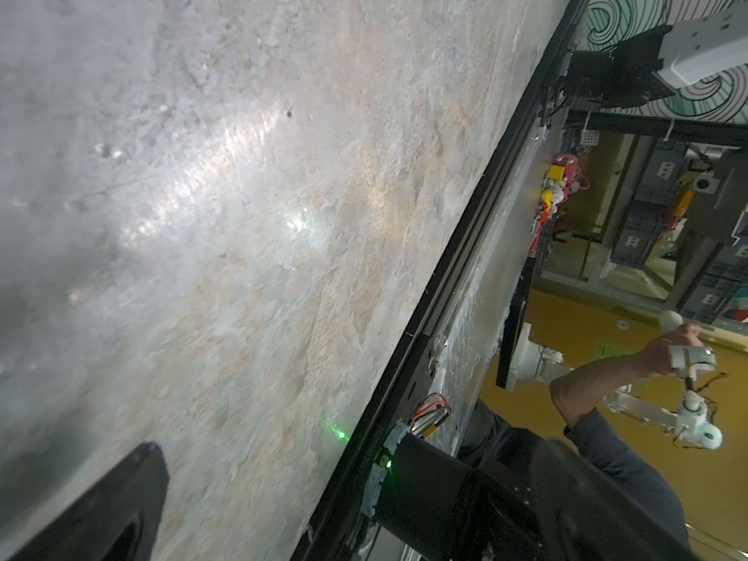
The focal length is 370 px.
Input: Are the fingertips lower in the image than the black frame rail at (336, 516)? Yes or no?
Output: No.
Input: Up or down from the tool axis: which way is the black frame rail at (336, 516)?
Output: Down.
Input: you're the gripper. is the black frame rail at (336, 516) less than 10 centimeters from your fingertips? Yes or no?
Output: No.
